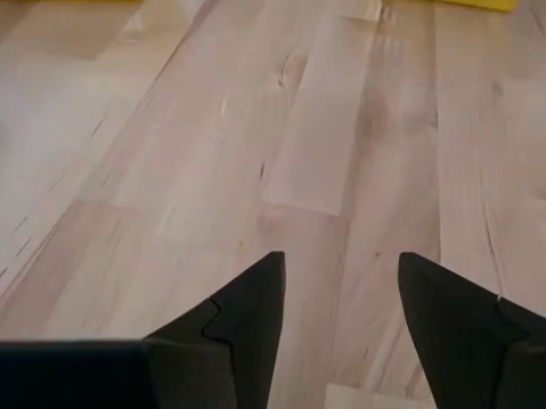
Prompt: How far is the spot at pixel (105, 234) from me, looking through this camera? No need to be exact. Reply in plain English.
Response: The camera is separated from the spot at pixel (105, 234) by 18 cm.

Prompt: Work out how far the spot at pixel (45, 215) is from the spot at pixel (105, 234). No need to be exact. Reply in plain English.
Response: The actual distance between the spot at pixel (45, 215) and the spot at pixel (105, 234) is close to 3 cm.

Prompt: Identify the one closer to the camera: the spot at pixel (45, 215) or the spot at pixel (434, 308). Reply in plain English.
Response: Of the spot at pixel (45, 215) and the spot at pixel (434, 308), the shallower in depth is the spot at pixel (434, 308).

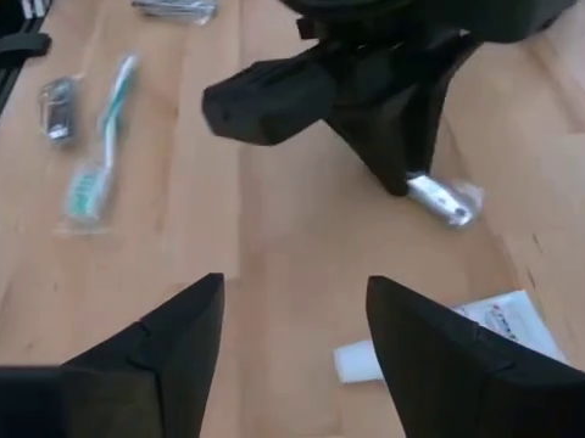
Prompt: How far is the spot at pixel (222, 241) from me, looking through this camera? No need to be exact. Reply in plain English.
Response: The camera is separated from the spot at pixel (222, 241) by 23 cm.

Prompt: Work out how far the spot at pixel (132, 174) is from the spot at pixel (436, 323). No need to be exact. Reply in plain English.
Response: The actual distance between the spot at pixel (132, 174) and the spot at pixel (436, 323) is close to 23 cm.

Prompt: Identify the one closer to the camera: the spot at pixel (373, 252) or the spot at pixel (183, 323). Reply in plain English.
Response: Of the spot at pixel (373, 252) and the spot at pixel (183, 323), the shallower in depth is the spot at pixel (183, 323).

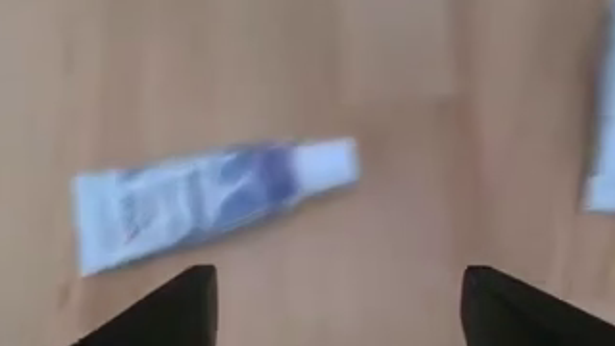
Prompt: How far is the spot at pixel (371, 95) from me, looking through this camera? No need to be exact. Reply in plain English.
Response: The camera is separated from the spot at pixel (371, 95) by 23 cm.

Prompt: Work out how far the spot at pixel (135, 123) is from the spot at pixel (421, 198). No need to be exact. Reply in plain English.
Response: The actual distance between the spot at pixel (135, 123) and the spot at pixel (421, 198) is close to 11 cm.

